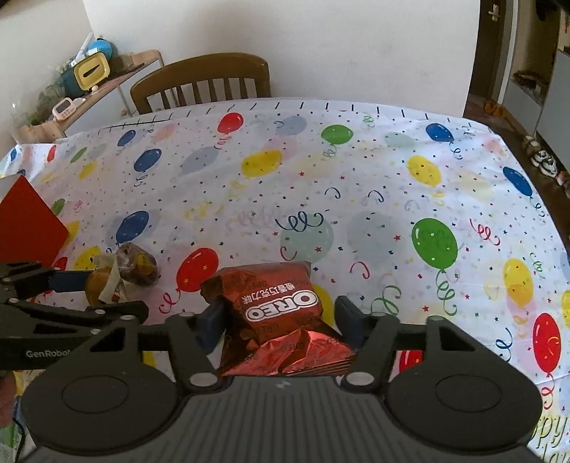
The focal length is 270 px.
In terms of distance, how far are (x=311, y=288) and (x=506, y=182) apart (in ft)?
0.925

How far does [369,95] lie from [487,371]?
41.99 inches

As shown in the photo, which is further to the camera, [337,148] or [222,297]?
[337,148]

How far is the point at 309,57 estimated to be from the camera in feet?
2.671

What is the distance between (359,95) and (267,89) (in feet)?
1.613

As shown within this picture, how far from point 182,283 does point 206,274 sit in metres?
0.022

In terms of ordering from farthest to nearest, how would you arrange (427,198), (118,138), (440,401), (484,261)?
(118,138) > (427,198) > (484,261) > (440,401)

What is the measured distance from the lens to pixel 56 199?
1.066ft

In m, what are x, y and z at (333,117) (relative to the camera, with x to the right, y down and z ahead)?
(0.068, -0.160, 0.326)

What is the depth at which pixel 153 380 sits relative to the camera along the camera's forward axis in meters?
0.052

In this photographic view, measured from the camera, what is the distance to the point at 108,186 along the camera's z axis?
30.7cm

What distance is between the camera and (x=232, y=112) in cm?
37.0

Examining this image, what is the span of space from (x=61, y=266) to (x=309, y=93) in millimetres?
997

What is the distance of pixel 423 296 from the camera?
17.1 centimetres

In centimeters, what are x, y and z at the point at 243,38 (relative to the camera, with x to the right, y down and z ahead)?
(-14.3, -74.2, 78.1)

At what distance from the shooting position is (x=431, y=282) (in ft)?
0.580

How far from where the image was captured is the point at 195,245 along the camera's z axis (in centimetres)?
22.5

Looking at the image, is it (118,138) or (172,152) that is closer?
(172,152)

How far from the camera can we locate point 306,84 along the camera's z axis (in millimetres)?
908

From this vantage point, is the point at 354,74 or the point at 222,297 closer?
the point at 222,297

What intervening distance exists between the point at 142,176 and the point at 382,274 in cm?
30.0

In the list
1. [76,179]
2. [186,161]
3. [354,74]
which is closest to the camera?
[186,161]

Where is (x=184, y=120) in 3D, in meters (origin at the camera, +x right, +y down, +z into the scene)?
(-0.156, -0.189, 0.379)
